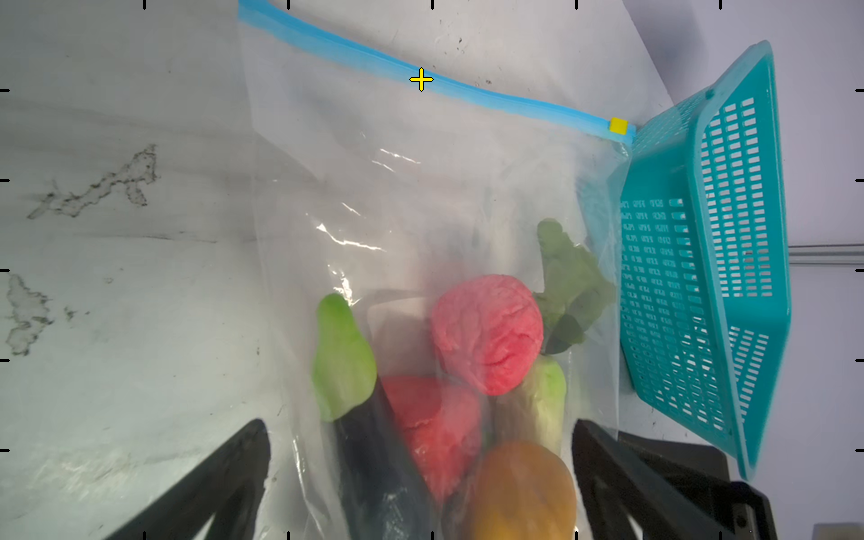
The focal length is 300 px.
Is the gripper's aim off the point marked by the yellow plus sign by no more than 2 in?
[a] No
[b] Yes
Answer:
[a] No
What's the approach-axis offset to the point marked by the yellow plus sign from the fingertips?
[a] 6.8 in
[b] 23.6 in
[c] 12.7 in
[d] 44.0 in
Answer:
[a] 6.8 in
